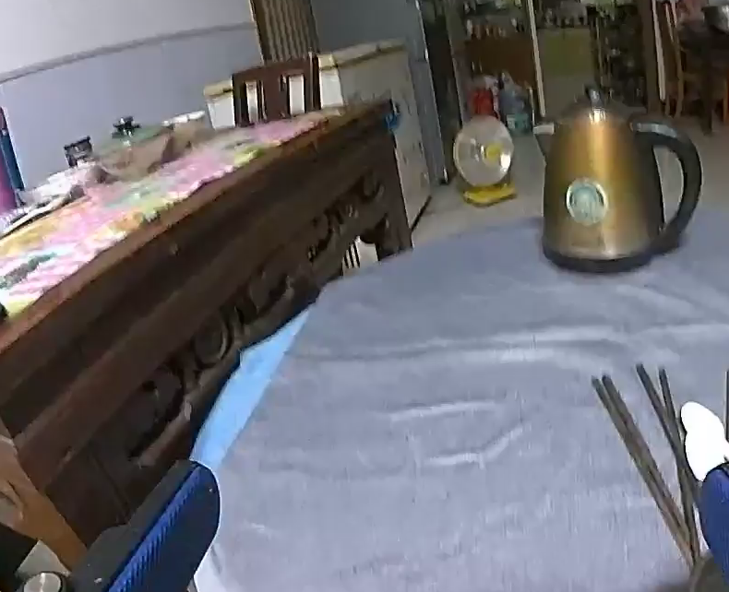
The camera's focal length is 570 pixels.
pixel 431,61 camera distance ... 2.94 meters
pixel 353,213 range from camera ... 0.98 meters
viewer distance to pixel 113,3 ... 1.61 meters
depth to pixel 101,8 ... 1.57 meters
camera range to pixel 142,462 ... 0.51 meters
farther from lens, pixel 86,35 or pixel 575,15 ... Pixel 575,15
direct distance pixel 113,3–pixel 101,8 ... 0.07 meters
